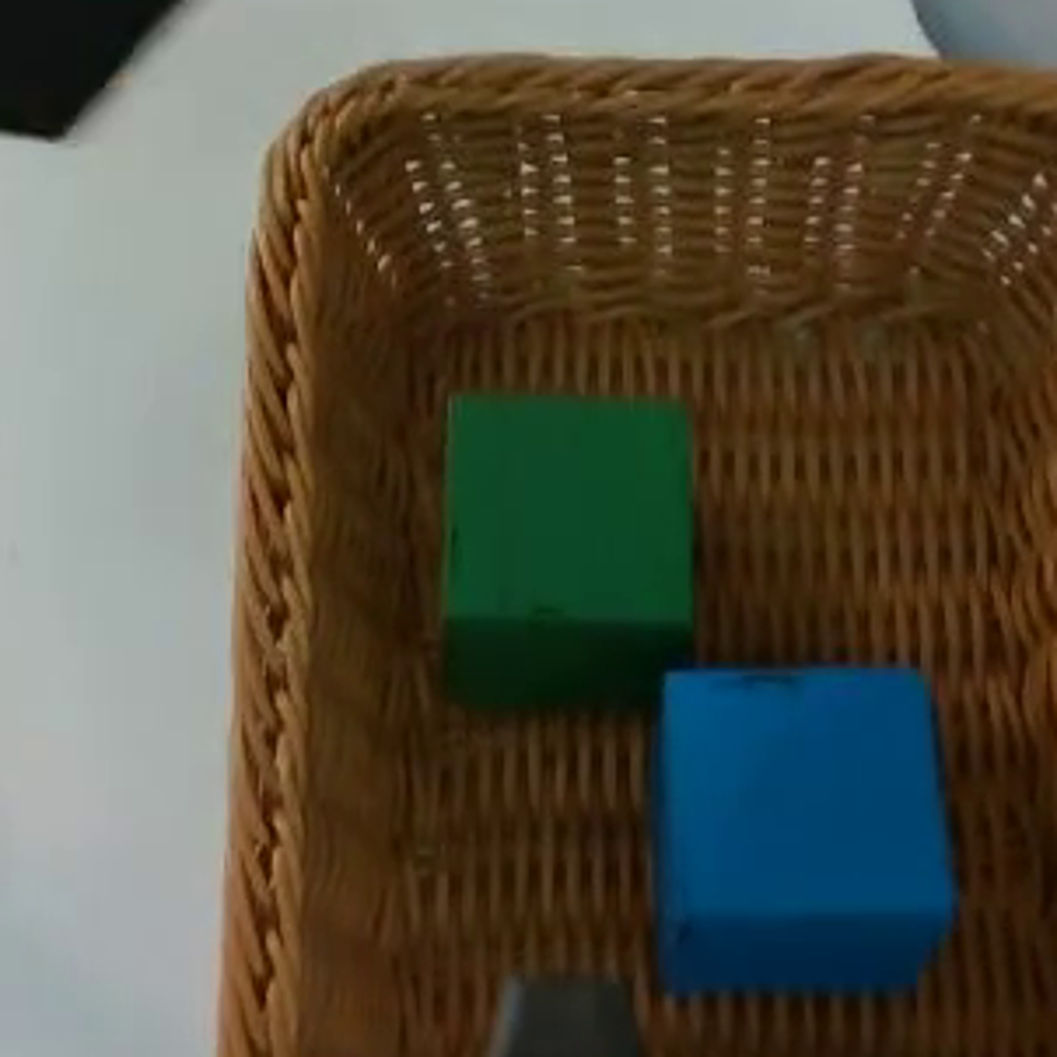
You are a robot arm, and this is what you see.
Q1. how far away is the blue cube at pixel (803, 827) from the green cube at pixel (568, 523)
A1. The distance from the green cube at pixel (568, 523) to the blue cube at pixel (803, 827) is 7.5 cm.

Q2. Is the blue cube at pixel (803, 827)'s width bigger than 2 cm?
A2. Yes.

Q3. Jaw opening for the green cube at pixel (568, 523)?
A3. The width of the green cube at pixel (568, 523) is 4.8 cm.

